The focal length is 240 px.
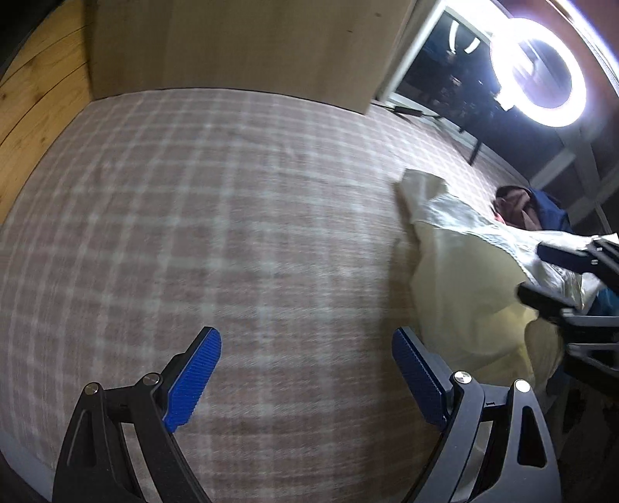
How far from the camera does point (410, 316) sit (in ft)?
0.798

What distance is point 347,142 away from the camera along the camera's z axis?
34.5 cm

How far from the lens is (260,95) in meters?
0.353

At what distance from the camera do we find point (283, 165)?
0.284 meters

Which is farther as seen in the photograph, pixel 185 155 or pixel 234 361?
pixel 185 155

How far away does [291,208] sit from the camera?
10.18 inches

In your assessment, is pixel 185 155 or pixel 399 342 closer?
pixel 399 342

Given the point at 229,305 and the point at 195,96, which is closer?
the point at 229,305

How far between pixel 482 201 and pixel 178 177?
22.64 inches

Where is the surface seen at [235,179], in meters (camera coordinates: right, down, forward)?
(-0.080, -0.094, 0.256)

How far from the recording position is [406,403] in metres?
0.199

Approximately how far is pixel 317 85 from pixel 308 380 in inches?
17.78

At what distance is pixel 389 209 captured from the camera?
30.2 cm

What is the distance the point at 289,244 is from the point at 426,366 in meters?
0.188

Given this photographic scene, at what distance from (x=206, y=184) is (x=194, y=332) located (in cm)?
16.0

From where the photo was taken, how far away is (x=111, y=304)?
165 mm

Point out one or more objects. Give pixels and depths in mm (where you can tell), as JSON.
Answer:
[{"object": "pale wooden headboard panel", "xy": [240, 43]}, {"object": "glaring ring light", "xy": [499, 70]}, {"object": "checked pink-and-white bedcover", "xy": [201, 201], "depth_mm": 233}, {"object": "dark white-framed window", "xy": [433, 66]}]

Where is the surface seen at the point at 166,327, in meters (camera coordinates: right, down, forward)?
(-0.119, 0.058, 0.175)
